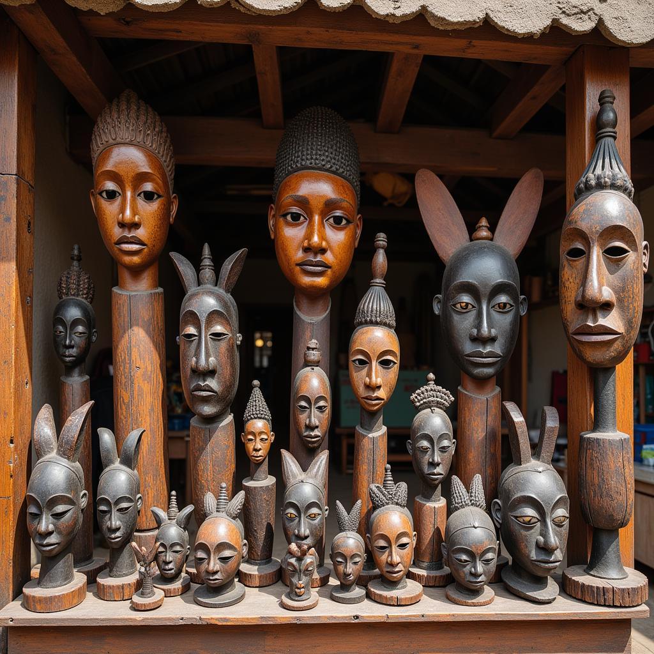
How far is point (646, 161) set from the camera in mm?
3316

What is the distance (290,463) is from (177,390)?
9.48ft

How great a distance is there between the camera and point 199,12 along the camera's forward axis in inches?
76.0

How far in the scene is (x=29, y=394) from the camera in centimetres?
203

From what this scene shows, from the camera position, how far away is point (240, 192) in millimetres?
4973

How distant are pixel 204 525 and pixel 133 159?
4.97ft

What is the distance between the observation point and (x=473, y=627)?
1.86 m

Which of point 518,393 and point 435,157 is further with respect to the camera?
point 518,393

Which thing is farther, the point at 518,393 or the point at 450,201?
the point at 518,393

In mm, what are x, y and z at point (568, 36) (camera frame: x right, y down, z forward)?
(938, -1126, 2031)

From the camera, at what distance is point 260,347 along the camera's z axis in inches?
431

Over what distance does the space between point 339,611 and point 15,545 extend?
118cm

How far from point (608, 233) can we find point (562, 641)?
57.8 inches

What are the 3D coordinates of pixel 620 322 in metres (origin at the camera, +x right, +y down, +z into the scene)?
(1.06, -0.02, 1.89)

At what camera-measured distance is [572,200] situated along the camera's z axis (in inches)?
83.4

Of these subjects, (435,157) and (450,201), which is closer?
(450,201)

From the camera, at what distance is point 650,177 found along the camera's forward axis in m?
3.33

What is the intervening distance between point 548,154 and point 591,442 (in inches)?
78.9

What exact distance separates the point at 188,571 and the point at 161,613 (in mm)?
242

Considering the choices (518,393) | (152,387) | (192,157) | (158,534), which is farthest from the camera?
(518,393)

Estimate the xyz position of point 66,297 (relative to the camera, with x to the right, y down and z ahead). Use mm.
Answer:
(-1203, -134, 2414)

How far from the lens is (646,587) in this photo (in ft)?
6.05

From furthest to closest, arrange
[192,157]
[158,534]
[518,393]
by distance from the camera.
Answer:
[518,393] → [192,157] → [158,534]
